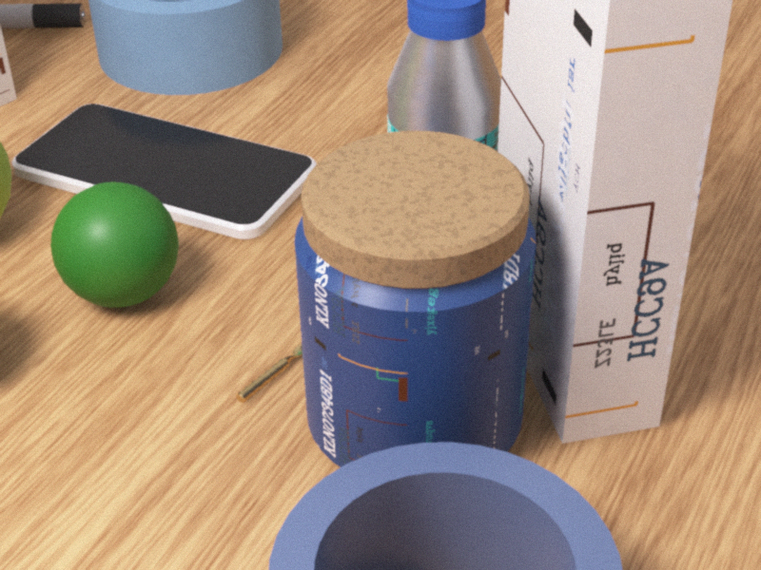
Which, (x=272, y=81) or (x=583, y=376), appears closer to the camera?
(x=583, y=376)

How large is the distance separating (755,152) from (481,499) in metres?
0.309

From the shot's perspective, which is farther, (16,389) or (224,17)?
(224,17)

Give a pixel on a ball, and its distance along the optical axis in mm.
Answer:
(114,244), 498 mm

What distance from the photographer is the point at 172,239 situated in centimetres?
51.7

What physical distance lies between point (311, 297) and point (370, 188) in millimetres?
41

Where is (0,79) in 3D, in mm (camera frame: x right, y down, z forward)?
(-202, -110, 662)

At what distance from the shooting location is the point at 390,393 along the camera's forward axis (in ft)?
1.355

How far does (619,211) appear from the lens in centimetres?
40.2

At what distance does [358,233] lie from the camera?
38.9 centimetres

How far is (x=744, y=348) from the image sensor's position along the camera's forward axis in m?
0.506

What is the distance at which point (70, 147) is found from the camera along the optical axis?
24.41 inches

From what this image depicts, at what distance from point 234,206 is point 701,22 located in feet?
0.886

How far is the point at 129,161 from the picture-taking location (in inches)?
24.00

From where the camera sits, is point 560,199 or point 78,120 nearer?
point 560,199

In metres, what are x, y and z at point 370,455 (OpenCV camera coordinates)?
(-0.003, 0.054, 0.395)

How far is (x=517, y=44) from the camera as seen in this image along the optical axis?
44.6 centimetres

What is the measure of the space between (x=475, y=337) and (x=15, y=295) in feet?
0.768
